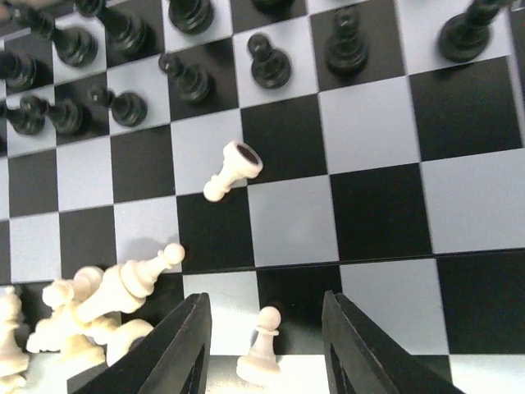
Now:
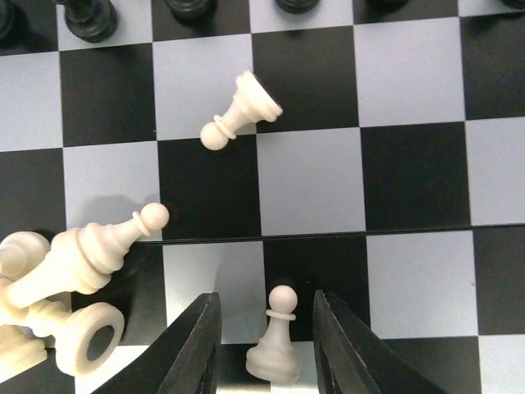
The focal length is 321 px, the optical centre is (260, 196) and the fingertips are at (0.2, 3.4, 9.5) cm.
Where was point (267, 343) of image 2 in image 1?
[254, 353]
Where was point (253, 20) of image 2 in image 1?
[240, 97]
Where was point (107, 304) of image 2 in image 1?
[142, 320]
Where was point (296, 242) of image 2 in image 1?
[282, 271]
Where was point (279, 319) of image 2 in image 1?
[265, 334]
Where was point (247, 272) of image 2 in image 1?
[245, 296]
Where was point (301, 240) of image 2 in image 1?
[286, 270]
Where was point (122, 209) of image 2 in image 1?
[153, 248]
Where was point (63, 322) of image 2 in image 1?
[111, 333]
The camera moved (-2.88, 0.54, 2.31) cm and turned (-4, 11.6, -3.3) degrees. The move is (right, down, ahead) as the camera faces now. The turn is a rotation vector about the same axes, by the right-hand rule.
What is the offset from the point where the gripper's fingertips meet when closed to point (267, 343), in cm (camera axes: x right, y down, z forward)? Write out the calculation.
Match in image 1: (254, 353)
Lens distortion: small
With the camera's turn undone = (254, 353) rotated by (4, -11.6, 3.3) degrees = (181, 327)
Disparity in x = 181 − 267 = -86 px
Pixels from centre = 181 − 260 = -79 px
Depth = (focal length × move right − pixels from centre × move ahead) / disparity = (321 × (-2.88) − (-79) × 2.31) / (-86) = (-924.48 − (-182.49)) / (-86) = -741.99 / (-86) = 8.6 cm
Right of the camera = (x − centre x) × depth / focal length = (267 − 260) × 8.6 / 321 = 0.2 cm
Down from the camera = (y − centre y) × depth / focal length = (343 − 196) × 8.6 / 321 = 3.9 cm
Offset = (right, down, depth) − fingertips = (0.2, 3.9, 8.6) − (0.2, 3.4, 9.5) = (0.0, 0.5, -0.9) cm
Between the fingers? yes
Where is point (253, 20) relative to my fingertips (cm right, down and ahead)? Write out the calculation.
Match in image 1: (240, 97)
Lens distortion: small
With the camera's turn undone = (240, 97) rotated by (4, -11.6, 3.3) degrees = (178, 65)
Disparity in x = 178 − 253 = -75 px
Pixels from centre = 178 − 260 = -82 px
Depth = (focal length × move right − pixels from centre × move ahead) / disparity = (321 × (-2.88) − (-82) × 2.31) / (-75) = (-924.48 − (-189.42)) / (-75) = -735.06 / (-75) = 9.8 cm
Right of the camera = (x − centre x) × depth / focal length = (253 − 260) × 9.8 / 321 = -0.2 cm
Down from the camera = (y − centre y) × depth / focal length = (20 − 196) × 9.8 / 321 = -5.4 cm
Offset = (right, down, depth) − fingertips = (-0.2, -5.4, 9.8) − (0.2, 3.4, 9.5) = (-0.4, -8.8, 0.3) cm
Between the fingers? no
